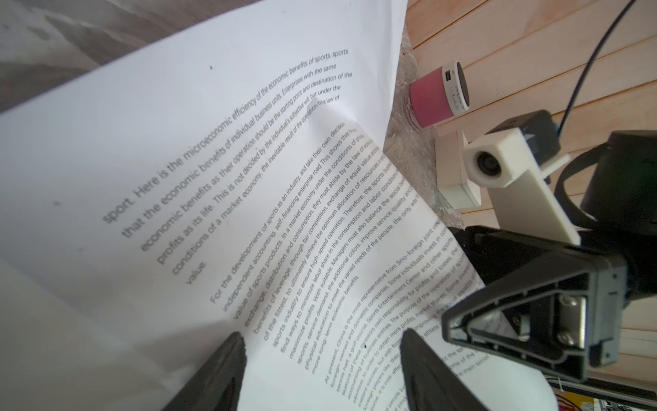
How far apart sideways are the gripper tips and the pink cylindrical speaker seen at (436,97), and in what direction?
My estimate is 15.1 centimeters to the right.

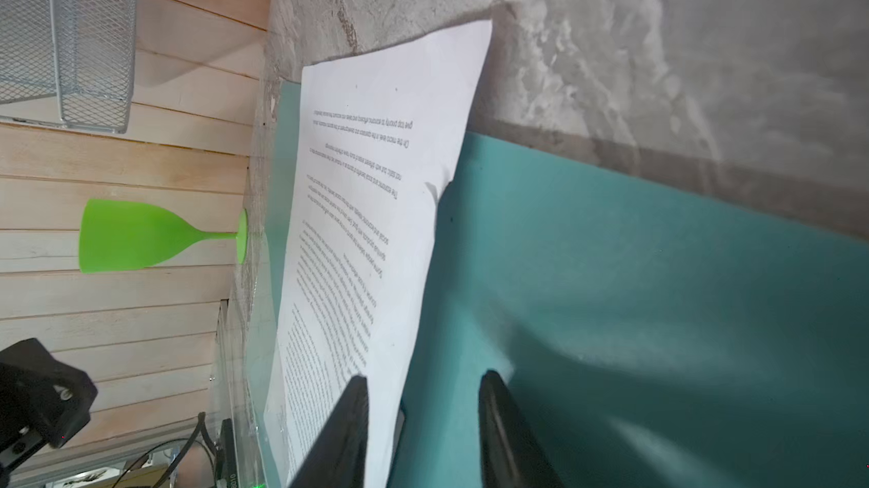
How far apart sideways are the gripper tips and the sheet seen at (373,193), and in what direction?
My estimate is 1.8 centimeters to the left.

